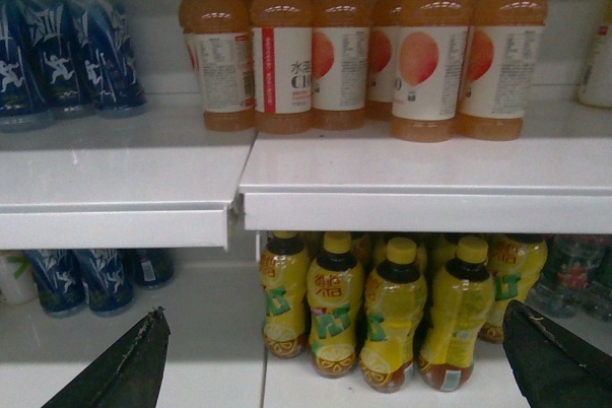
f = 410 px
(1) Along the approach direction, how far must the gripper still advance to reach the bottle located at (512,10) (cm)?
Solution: That'd be 33.9cm.
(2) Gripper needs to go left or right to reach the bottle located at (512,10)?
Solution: The answer is right.
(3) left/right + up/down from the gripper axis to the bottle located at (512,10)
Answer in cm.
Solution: Shift 18.7cm to the right and 6.0cm up.
